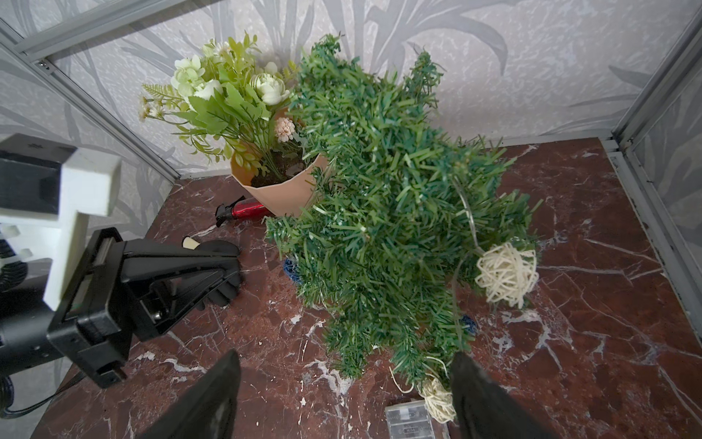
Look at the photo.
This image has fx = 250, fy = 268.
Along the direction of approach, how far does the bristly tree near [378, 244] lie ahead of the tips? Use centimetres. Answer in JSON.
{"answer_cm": 7.0}
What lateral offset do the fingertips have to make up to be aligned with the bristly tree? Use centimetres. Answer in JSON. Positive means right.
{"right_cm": 2.1}
